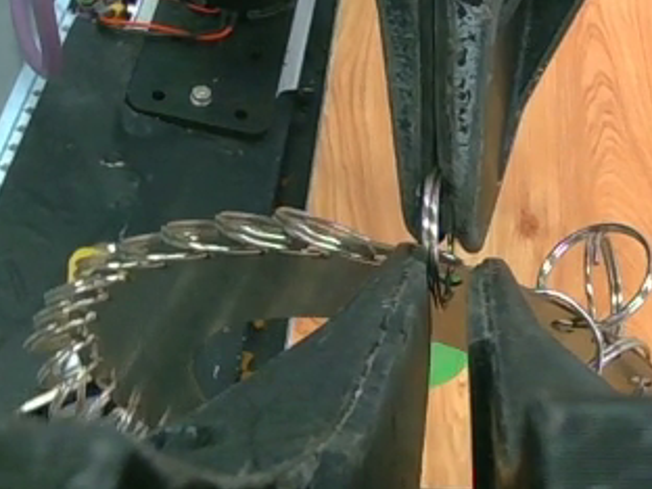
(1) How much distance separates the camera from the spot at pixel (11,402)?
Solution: 0.373 m.
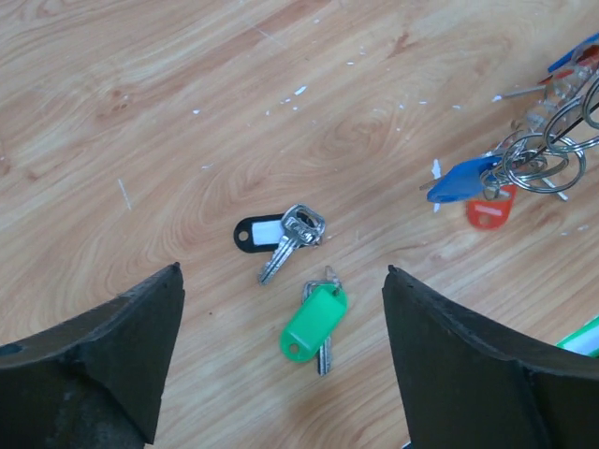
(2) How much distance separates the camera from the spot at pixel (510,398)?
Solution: 0.069 m.
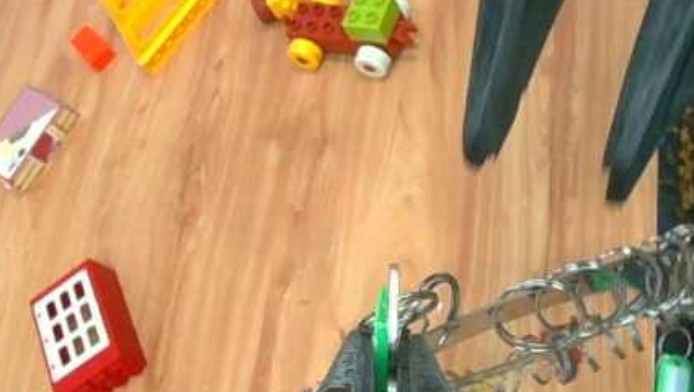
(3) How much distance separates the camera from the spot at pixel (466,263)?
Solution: 0.475 m.
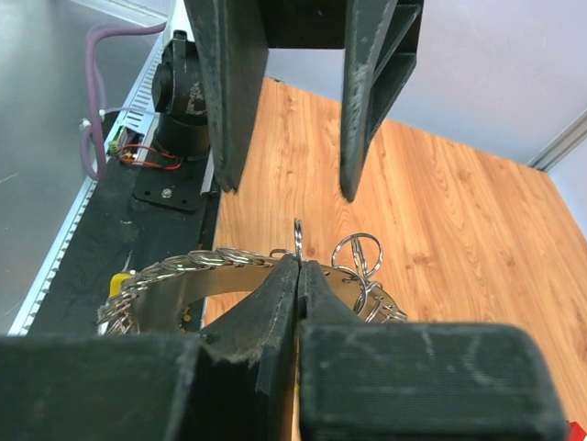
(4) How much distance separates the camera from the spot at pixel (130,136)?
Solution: 0.488 m.
